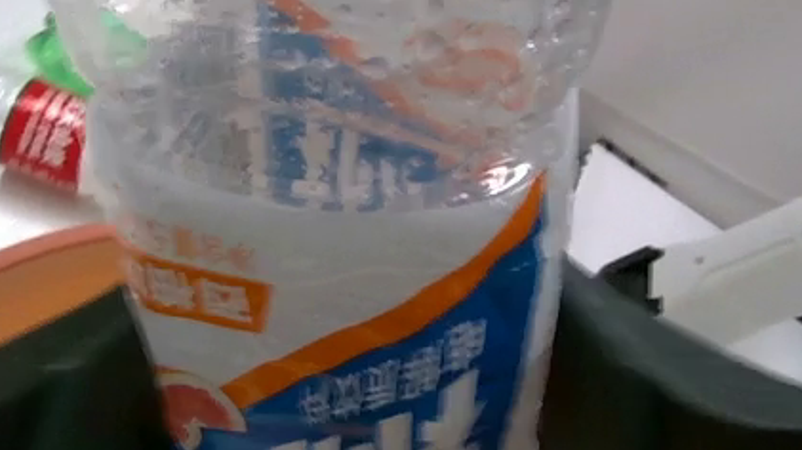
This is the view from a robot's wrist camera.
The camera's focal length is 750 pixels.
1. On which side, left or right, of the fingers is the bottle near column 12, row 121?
Left
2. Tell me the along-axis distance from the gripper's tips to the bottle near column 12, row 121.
0.240 m
